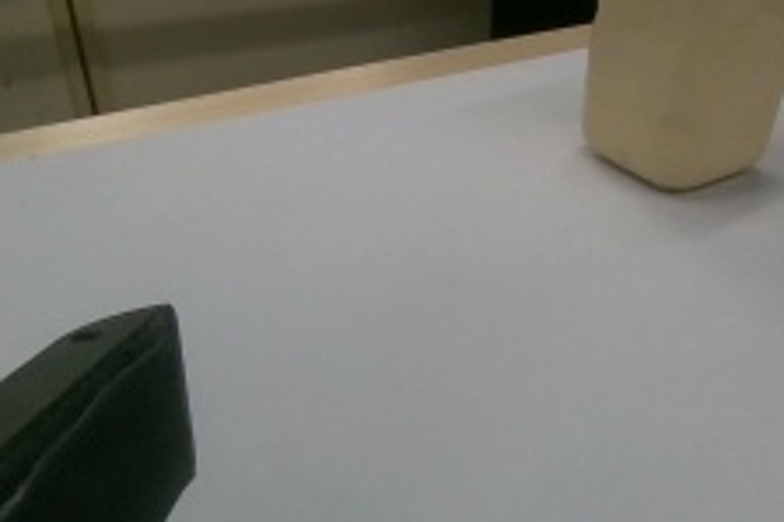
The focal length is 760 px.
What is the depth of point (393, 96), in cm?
48.7
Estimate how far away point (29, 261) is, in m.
0.31
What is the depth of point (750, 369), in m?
0.28
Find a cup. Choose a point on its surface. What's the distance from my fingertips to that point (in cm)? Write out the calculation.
Where the fingertips would meet: at (541, 332), depth ≈ 11.4 cm
Cup: at (694, 36), depth ≈ 34.5 cm
Ahead = object depth - fingertip depth = 34.5 - 11.4 = 23.1 cm
Right of the fingertips ≈ 8.9 cm
Down from the fingertips ≈ -11.9 cm
Total distance = √(ahead² + right² + down²) = √(23.1² + 8.9² + (-11.9)²) = 27.5 cm
